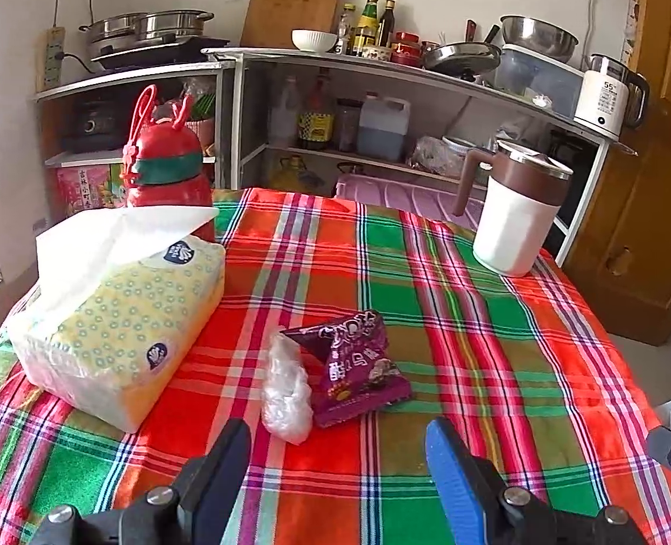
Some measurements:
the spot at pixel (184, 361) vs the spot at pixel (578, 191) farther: the spot at pixel (578, 191)
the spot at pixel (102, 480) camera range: 13.3 cm
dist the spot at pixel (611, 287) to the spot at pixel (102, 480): 151.5 cm
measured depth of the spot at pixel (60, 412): 15.9 cm
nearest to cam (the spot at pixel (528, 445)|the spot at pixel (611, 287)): the spot at pixel (528, 445)
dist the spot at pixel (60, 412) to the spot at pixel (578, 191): 130.5 cm
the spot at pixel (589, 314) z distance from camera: 33.4 cm
